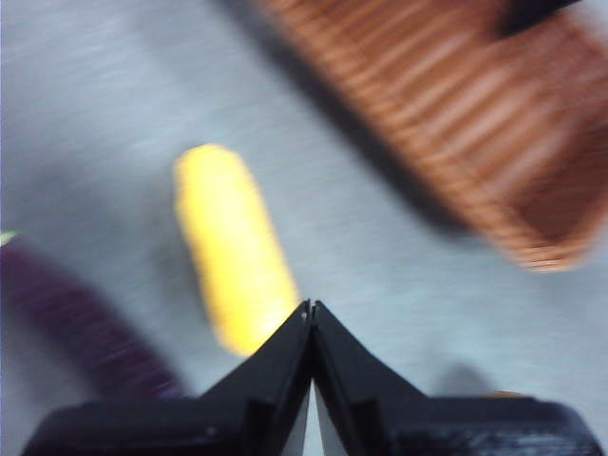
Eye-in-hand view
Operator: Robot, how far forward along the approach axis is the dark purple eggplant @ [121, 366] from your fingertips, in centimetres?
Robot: roughly 8.1 cm
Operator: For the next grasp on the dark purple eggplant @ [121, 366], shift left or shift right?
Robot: left
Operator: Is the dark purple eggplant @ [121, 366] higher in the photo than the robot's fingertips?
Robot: no
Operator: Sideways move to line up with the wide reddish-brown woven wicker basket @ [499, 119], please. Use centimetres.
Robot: right by 16.0 cm
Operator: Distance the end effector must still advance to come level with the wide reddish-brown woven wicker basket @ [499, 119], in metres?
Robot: roughly 0.263 m
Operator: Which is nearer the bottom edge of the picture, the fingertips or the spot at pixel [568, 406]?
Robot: the spot at pixel [568, 406]
